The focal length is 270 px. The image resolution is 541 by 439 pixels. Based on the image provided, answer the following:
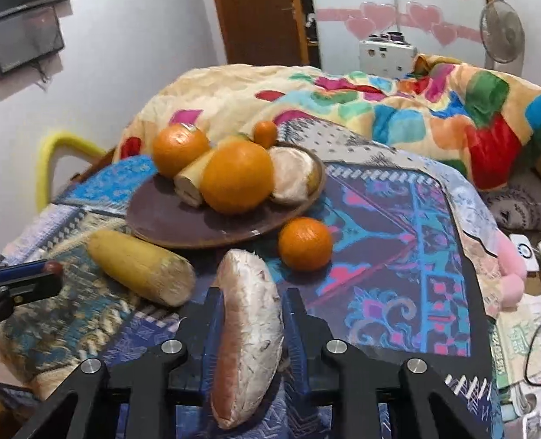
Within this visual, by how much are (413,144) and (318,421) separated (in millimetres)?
488

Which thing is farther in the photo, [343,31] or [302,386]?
[343,31]

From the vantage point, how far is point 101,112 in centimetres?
123.3

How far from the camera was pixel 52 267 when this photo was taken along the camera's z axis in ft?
0.481

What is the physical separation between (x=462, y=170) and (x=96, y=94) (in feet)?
5.484

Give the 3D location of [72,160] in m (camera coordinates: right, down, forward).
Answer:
(-1.028, -0.328, 1.098)

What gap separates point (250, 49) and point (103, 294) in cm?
278.2

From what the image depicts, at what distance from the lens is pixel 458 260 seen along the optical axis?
16.1cm

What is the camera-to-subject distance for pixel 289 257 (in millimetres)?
168

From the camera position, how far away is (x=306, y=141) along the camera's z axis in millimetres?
424

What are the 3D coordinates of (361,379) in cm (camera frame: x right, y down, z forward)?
(2.5, 4.2, 6.0)

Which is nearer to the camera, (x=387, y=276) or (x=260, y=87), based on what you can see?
(x=387, y=276)

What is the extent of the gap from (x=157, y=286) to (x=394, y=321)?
14.2 centimetres

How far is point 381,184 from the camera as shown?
24.6 cm

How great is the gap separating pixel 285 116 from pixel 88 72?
1356 mm

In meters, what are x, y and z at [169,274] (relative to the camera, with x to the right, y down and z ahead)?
(-0.061, 0.033, 0.151)

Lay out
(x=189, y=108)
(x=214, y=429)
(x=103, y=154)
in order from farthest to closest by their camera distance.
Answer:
(x=103, y=154) → (x=189, y=108) → (x=214, y=429)

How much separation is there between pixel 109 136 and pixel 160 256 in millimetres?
1557

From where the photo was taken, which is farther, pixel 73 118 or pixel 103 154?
pixel 103 154

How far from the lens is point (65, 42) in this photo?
2.818 ft

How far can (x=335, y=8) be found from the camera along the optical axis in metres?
1.450

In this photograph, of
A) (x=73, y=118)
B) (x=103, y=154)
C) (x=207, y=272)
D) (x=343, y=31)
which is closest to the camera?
(x=207, y=272)

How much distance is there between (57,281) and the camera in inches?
5.59
